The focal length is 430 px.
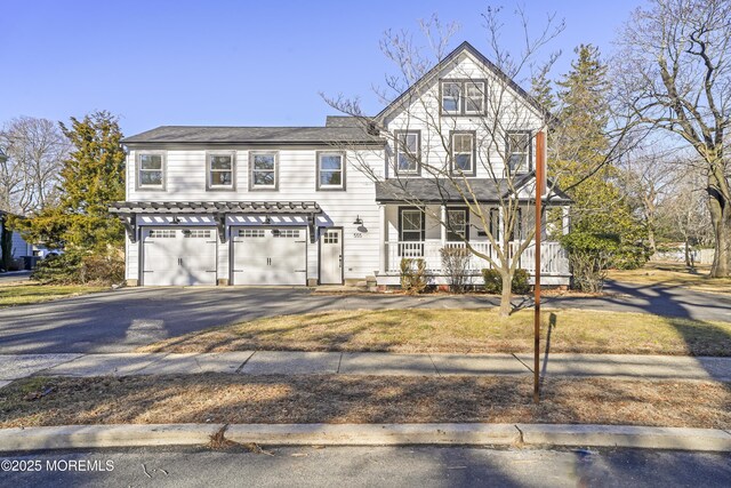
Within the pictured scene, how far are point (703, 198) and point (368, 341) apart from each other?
1678 inches

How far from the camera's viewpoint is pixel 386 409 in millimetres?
4438

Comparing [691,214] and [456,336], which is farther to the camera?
[691,214]

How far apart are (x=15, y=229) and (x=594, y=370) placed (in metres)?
25.5

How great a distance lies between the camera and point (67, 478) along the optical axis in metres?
3.36

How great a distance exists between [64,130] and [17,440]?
2174 cm

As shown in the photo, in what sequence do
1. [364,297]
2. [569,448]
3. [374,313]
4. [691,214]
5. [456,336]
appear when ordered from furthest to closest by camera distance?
[691,214] → [364,297] → [374,313] → [456,336] → [569,448]

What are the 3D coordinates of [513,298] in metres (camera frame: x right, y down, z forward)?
(4.43, 1.64, 12.80)

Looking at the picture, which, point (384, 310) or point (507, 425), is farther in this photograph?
point (384, 310)

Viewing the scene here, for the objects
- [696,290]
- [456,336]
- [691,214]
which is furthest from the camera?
[691,214]

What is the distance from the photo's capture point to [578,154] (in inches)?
386

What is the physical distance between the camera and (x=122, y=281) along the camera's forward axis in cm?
1772

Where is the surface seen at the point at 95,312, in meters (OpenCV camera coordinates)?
(-6.84, 1.73, 10.80)

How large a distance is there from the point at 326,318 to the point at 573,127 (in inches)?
281

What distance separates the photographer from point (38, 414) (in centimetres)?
430

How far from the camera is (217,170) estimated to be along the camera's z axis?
1791cm

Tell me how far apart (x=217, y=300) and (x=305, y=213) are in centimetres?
533

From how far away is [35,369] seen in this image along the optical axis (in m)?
5.91

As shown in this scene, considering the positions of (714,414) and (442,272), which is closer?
(714,414)

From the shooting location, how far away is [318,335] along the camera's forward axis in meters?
7.75

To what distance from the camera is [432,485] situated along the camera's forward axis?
3246mm

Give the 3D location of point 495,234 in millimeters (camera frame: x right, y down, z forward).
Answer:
(5249, -370, 17281)

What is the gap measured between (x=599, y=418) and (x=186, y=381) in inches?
185
